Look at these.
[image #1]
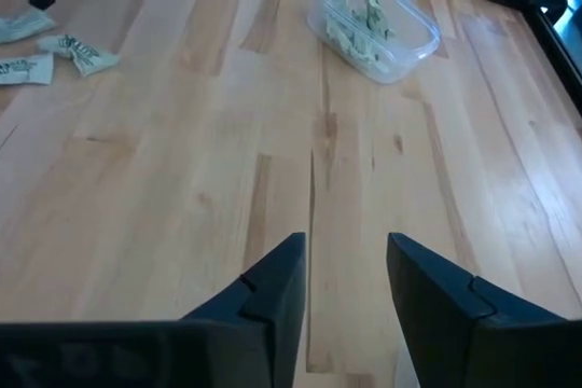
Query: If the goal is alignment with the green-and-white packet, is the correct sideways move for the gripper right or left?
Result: left
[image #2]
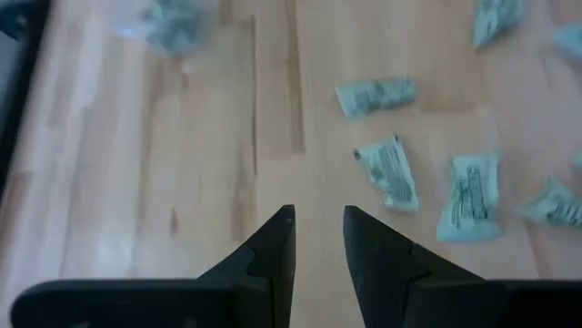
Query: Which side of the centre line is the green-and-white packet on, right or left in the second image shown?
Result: right
